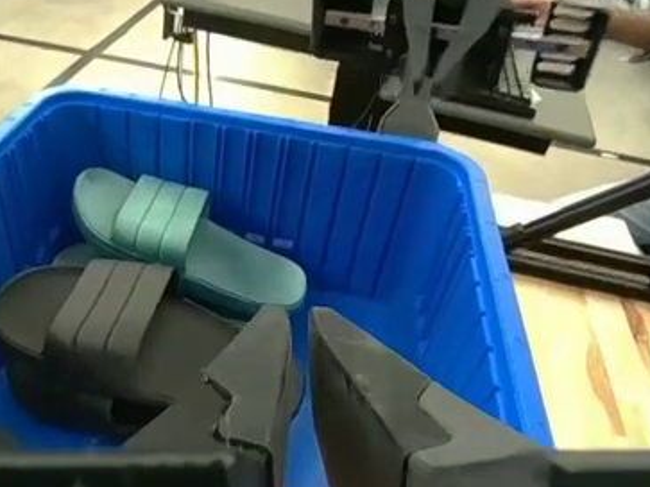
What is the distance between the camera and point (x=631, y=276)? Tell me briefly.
It's 80.0 centimetres away.

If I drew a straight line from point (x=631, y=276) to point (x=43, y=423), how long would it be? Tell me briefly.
Estimated: 71.8 centimetres.

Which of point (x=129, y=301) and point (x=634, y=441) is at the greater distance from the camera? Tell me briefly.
Point (x=634, y=441) is deeper.

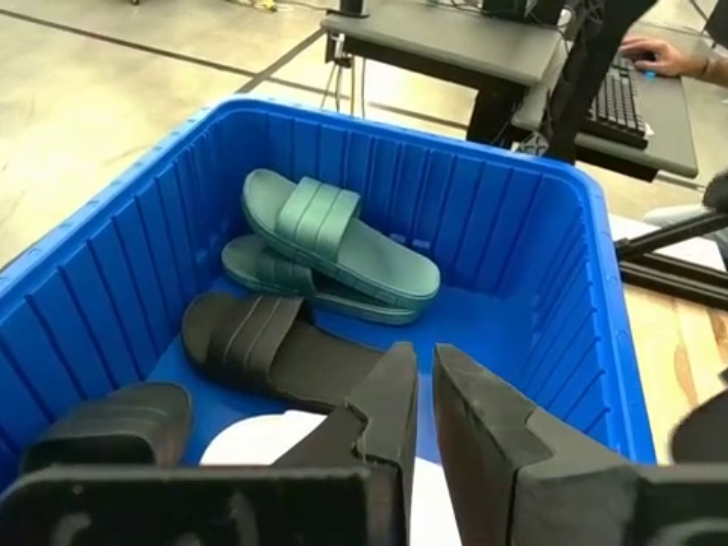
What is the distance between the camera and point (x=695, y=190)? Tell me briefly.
It's 240.7 centimetres away.

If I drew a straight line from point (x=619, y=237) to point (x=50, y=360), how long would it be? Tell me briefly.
Estimated: 77.9 centimetres.

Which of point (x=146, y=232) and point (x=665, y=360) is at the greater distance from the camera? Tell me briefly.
Point (x=665, y=360) is deeper.

